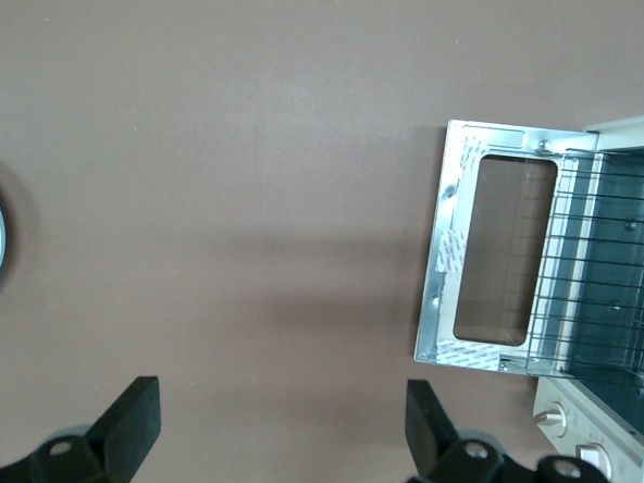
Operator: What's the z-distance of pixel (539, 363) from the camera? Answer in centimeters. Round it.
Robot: 50
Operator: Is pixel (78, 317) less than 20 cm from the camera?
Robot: no
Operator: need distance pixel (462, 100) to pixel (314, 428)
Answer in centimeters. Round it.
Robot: 46
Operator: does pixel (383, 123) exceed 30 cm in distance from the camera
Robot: yes
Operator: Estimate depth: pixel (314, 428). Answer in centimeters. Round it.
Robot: 57
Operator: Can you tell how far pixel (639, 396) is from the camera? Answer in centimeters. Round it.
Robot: 46
